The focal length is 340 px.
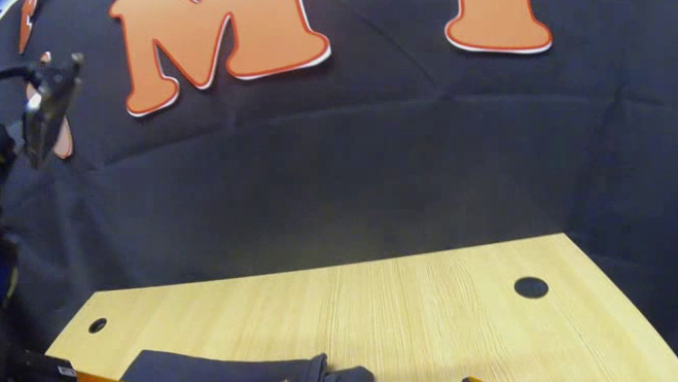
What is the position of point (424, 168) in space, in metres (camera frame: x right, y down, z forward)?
(0.124, -0.040, 0.474)

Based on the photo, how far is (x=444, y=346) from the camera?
339mm

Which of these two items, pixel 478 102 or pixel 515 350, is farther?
pixel 478 102

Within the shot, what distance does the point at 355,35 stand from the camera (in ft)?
1.297

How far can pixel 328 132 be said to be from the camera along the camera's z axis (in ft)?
1.525

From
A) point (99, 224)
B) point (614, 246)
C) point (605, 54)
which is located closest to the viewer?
point (605, 54)

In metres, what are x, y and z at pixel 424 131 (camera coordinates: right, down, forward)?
(0.116, -0.098, 0.447)

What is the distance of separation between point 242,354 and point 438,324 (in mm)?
282

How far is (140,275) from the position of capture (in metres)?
0.656

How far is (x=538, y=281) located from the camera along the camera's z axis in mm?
401

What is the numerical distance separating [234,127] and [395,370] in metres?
0.435

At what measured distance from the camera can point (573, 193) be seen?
0.461 meters

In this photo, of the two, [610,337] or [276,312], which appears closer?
[610,337]

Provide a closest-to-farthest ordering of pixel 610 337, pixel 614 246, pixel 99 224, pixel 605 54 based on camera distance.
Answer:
pixel 610 337
pixel 605 54
pixel 614 246
pixel 99 224

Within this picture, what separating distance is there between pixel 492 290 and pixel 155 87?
62.3cm

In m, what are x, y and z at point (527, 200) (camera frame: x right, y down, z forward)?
(0.306, 0.006, 0.480)

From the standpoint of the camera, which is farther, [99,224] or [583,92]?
[99,224]

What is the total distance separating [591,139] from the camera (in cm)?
40.9

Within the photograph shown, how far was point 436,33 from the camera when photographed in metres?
0.379

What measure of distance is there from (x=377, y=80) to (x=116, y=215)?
1.921 ft

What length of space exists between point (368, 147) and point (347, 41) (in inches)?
6.89

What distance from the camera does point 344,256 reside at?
1.859 ft

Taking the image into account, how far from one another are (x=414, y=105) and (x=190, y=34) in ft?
1.149
